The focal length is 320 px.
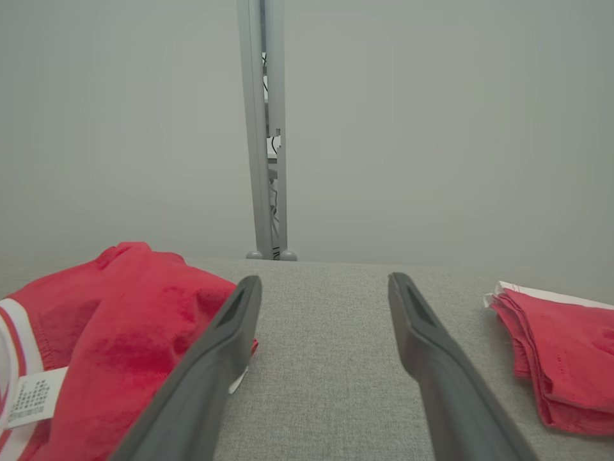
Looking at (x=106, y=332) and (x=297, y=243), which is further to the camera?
(x=297, y=243)

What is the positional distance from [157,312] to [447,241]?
2.056 ft

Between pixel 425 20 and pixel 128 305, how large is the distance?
1.994ft

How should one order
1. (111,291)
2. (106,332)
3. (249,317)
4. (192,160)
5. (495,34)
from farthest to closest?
(192,160)
(495,34)
(111,291)
(106,332)
(249,317)

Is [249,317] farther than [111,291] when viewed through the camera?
No

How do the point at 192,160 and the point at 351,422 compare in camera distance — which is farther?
the point at 192,160

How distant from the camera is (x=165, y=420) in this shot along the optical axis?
0.206ft

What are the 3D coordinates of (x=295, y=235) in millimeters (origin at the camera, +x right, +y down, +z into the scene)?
(-27, 14, 712)

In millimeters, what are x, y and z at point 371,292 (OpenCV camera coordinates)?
(70, 68, 341)

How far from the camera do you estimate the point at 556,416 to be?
18.3cm

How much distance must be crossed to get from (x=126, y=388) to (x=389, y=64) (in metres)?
0.597

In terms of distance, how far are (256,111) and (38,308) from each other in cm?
50.3

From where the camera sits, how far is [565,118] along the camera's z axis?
0.554 m

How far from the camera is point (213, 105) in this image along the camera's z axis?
0.607 metres

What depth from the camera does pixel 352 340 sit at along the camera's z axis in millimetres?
267

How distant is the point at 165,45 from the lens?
57.2 cm

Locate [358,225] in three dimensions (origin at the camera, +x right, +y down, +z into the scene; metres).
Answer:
(0.111, -0.009, 0.683)

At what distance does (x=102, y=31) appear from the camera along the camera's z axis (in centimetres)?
56.9

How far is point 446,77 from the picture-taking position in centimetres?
55.4

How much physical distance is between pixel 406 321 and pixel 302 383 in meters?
0.170

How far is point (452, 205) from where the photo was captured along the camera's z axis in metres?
0.641

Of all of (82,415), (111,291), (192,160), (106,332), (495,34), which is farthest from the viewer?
(192,160)
